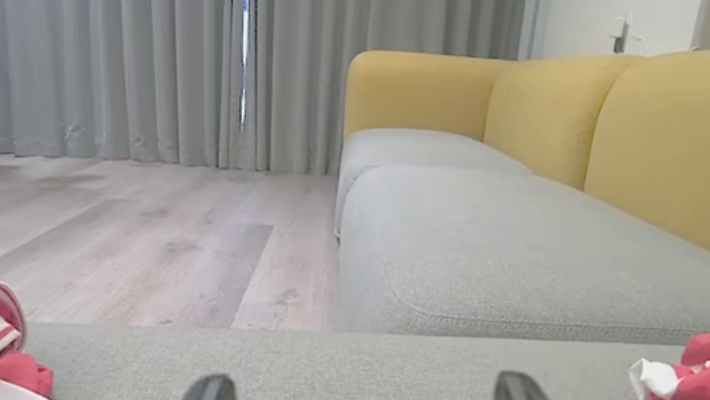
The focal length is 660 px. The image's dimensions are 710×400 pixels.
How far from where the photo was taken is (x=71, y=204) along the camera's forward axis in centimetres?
260.9

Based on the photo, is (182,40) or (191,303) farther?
(182,40)

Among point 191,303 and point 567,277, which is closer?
point 567,277

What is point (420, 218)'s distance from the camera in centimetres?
104.9

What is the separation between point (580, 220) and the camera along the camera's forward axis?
1.095m

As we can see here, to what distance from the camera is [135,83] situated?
378.8 centimetres

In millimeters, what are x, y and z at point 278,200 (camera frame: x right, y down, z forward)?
(-345, 7, 3061)

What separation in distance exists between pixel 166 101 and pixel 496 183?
2.777 m

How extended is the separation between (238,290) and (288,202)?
4.202 feet

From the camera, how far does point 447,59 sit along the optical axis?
2992mm

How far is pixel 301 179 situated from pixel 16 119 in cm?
162.6

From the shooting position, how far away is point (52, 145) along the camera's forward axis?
3.817 metres

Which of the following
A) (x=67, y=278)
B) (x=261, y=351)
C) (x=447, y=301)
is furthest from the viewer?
(x=67, y=278)

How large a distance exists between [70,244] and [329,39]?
6.974 feet

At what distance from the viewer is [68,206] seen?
255.8cm

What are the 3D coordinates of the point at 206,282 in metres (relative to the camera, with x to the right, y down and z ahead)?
(-0.407, 0.227, 1.797)

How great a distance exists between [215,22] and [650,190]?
288.9 centimetres

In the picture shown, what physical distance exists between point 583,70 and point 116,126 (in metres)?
2.726

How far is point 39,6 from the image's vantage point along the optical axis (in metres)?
3.709

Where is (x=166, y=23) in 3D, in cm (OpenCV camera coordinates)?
(-100.3, -91.9, 375.8)

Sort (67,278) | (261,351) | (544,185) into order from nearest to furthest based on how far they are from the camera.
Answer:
(261,351) < (544,185) < (67,278)

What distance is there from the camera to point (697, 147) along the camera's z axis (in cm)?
123.0

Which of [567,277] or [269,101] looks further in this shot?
[269,101]
